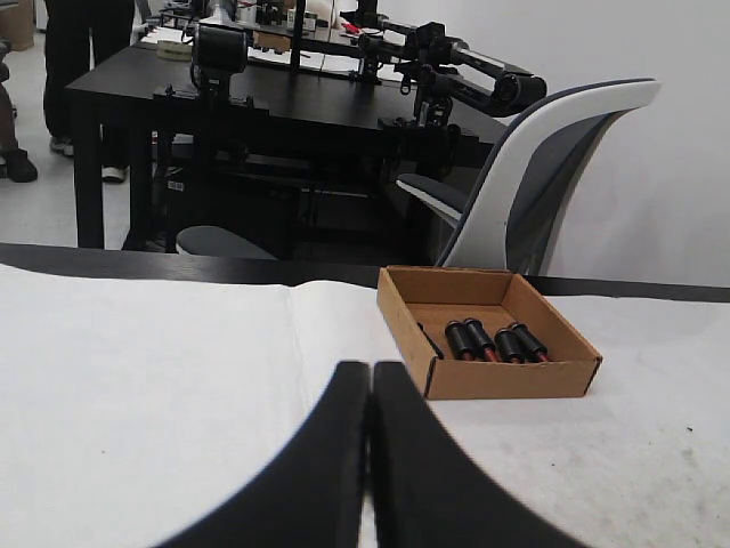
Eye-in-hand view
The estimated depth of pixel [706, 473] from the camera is 42 cm.
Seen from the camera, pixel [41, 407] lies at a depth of 37 cm.
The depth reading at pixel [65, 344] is 43 cm.
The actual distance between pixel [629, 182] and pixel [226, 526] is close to 129 cm.
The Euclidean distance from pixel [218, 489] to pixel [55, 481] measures 9 cm.
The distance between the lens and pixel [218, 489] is 33 cm.
